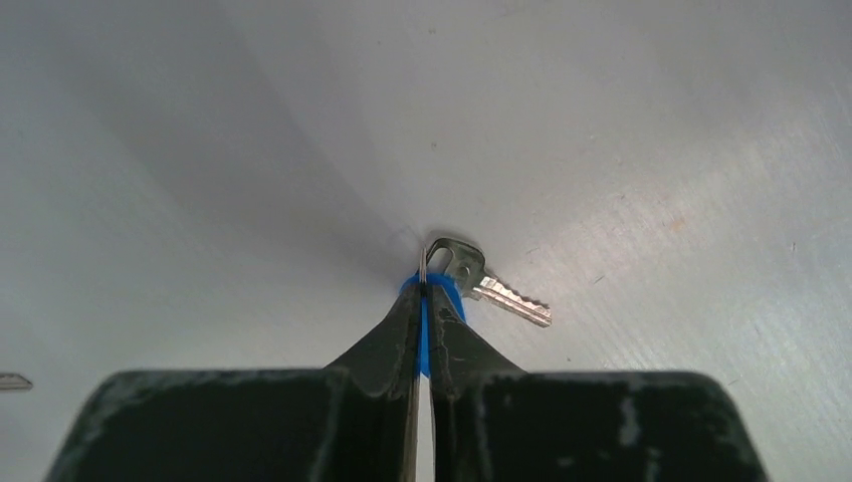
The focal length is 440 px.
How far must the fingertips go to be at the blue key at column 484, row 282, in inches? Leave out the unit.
0.9
